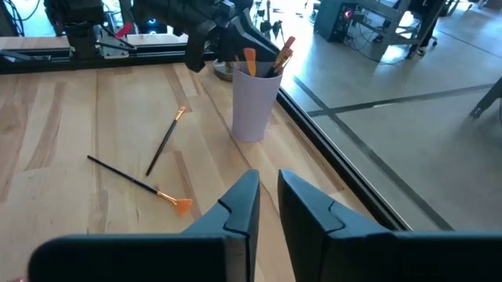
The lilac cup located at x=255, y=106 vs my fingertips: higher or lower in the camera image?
higher
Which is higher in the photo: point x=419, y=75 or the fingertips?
point x=419, y=75
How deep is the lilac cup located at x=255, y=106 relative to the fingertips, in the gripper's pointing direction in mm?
290
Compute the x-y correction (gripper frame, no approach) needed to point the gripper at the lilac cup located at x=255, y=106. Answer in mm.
2 left and 35 down
